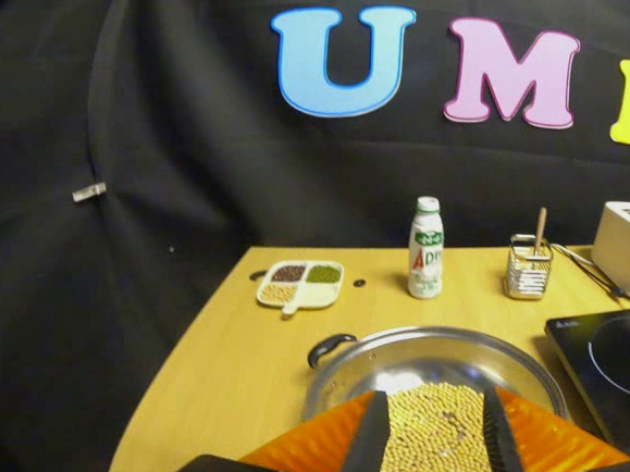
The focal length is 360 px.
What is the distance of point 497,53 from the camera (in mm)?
636

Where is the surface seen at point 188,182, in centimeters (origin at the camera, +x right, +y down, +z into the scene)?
(-33.3, -14.8, 84.8)

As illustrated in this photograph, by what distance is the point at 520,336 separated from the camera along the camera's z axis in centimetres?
46.4

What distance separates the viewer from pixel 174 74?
28.95 inches

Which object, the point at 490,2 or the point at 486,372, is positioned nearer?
the point at 486,372

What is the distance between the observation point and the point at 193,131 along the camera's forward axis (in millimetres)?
791

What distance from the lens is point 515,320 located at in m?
0.504

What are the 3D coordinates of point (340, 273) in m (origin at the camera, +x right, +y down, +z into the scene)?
(0.049, 0.085, 0.701)

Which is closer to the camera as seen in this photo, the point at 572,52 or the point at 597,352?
the point at 597,352

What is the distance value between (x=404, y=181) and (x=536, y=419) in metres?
0.768

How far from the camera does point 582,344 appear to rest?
1.147 feet

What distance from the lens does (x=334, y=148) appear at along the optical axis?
801mm

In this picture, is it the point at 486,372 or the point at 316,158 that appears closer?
the point at 486,372

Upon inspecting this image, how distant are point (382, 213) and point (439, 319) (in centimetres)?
37.7

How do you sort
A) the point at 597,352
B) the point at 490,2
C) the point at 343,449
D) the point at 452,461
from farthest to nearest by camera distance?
the point at 490,2 → the point at 597,352 → the point at 452,461 → the point at 343,449

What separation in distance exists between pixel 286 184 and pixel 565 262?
27.47 inches

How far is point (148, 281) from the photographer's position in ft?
2.869

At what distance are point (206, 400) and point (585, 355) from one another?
52.9cm

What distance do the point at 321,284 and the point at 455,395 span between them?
356 millimetres

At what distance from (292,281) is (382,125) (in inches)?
17.48

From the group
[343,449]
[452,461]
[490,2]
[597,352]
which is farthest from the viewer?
[490,2]

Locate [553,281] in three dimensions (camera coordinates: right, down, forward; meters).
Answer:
(0.483, 0.112, 0.589)

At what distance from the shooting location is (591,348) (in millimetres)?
337
